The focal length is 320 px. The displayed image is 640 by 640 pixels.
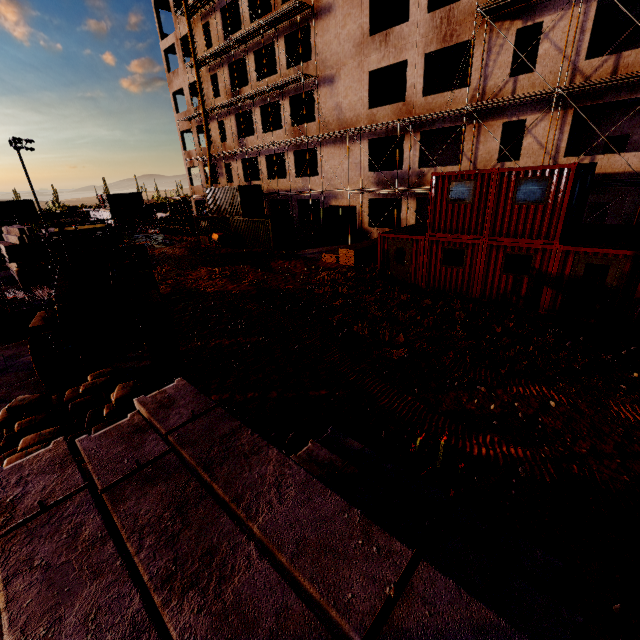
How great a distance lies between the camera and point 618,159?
49.5 ft

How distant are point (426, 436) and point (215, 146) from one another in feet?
127

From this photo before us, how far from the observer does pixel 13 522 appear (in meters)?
2.34

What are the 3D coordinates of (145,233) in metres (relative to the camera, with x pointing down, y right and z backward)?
(-11.67, -23.53, -43.16)

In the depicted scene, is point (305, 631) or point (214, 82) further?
point (214, 82)

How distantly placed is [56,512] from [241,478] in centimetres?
136

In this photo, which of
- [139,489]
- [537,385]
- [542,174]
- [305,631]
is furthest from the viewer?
[542,174]

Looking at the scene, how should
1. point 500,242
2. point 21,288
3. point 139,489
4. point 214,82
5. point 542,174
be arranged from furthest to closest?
point 214,82 > point 21,288 > point 500,242 > point 542,174 > point 139,489

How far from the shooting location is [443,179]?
13164 mm

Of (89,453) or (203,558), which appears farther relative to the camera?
(89,453)

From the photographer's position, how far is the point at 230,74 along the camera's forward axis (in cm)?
3061

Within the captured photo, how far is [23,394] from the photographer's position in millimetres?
9227

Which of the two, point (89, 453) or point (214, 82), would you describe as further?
point (214, 82)

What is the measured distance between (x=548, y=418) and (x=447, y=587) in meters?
6.97

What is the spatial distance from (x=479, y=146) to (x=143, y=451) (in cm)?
2228

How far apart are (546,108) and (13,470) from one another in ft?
74.5

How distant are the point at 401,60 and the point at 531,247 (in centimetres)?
1604

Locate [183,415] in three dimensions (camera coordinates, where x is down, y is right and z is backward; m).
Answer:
(0.99, -1.42, -3.33)

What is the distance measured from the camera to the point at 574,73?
15141 millimetres

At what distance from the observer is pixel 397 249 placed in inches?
615

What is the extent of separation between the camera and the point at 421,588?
182cm

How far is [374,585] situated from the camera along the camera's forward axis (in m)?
1.85

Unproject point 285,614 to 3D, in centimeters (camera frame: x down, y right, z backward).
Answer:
(161, -19, -175)
